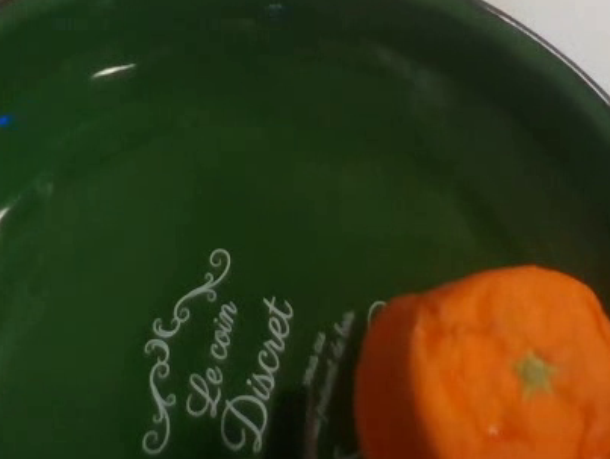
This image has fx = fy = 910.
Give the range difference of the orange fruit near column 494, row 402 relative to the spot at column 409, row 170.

-6.4 cm

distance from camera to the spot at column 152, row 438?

22.7 cm

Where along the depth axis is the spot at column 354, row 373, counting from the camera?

23.5 cm

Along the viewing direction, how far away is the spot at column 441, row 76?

24.7 cm

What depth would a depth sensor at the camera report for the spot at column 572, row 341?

19.4 cm

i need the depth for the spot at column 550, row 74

23.3 cm

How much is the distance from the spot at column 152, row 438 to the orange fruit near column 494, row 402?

8.7 cm

